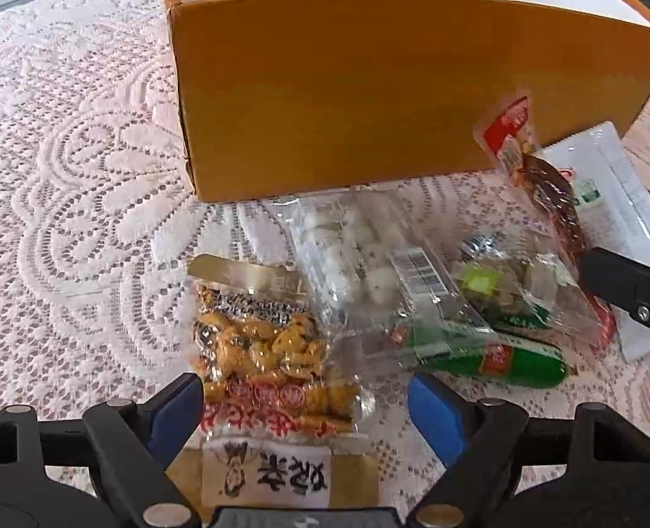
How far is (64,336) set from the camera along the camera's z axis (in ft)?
0.613

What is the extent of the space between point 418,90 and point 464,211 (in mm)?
78

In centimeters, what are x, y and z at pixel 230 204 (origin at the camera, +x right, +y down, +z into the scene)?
(-4.8, -3.1, 23.6)

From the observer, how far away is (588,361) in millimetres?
207

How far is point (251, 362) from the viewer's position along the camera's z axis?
0.547ft

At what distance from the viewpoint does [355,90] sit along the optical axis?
0.191 meters

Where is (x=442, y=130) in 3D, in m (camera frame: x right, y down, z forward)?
(0.061, -0.069, 0.227)

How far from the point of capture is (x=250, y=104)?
0.183 metres

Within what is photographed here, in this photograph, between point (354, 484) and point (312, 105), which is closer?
point (354, 484)

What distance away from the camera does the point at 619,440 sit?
75 mm

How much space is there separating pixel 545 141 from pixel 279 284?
7.34 inches

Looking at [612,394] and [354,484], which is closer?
[354,484]

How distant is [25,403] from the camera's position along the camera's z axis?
0.168 m

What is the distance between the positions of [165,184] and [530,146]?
0.190 metres

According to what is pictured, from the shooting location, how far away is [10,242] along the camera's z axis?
0.687 feet

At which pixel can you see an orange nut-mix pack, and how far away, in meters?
(273, 359), 0.167 meters

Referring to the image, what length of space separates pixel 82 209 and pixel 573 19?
26.9 cm

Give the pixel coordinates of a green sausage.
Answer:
[489, 356]

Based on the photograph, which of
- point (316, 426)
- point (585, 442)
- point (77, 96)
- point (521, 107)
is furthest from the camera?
point (77, 96)

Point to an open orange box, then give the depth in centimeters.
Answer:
(365, 85), 19.0 centimeters
